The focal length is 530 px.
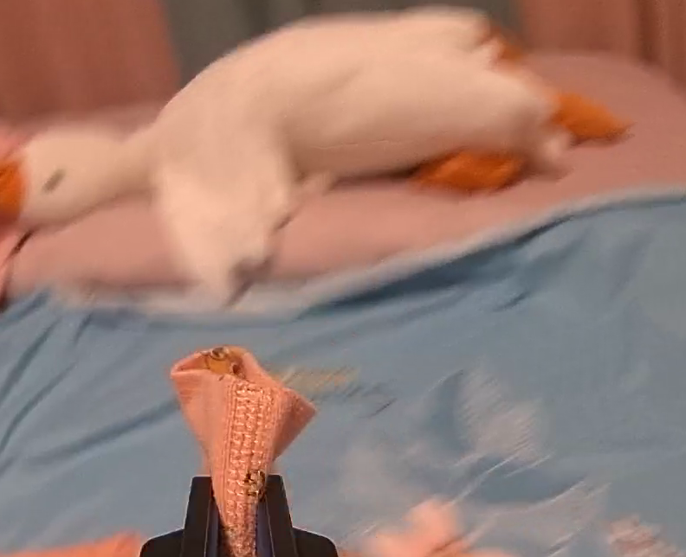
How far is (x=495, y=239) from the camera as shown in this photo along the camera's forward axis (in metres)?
0.484

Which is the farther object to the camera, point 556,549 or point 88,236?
point 88,236

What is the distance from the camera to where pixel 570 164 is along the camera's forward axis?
2.013ft

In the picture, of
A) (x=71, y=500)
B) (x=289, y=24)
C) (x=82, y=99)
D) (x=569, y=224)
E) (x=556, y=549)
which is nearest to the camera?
(x=556, y=549)

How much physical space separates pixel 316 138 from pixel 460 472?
387 millimetres

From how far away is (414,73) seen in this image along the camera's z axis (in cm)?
55.0

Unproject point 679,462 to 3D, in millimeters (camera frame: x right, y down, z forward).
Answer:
(245, 114, 309)

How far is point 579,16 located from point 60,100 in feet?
4.358

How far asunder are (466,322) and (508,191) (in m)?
0.169

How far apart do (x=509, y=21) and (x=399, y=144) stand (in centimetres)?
74.8

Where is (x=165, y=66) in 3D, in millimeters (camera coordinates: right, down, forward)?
(-424, -559, 1247)

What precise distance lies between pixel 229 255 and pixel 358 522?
12.12 inches

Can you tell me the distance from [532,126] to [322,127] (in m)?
0.242

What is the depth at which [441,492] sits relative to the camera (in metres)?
0.327

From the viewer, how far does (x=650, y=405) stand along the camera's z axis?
0.358 m

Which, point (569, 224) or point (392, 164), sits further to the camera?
point (392, 164)

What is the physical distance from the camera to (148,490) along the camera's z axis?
0.347 m

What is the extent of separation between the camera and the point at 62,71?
1.229 meters

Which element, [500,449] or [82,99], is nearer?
[500,449]

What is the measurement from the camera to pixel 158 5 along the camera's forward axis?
3.819ft

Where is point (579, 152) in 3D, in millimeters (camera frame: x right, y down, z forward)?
(315, -171, 647)

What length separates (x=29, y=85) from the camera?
1.239m

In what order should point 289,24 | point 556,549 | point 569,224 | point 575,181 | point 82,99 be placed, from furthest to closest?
point 82,99
point 289,24
point 575,181
point 569,224
point 556,549
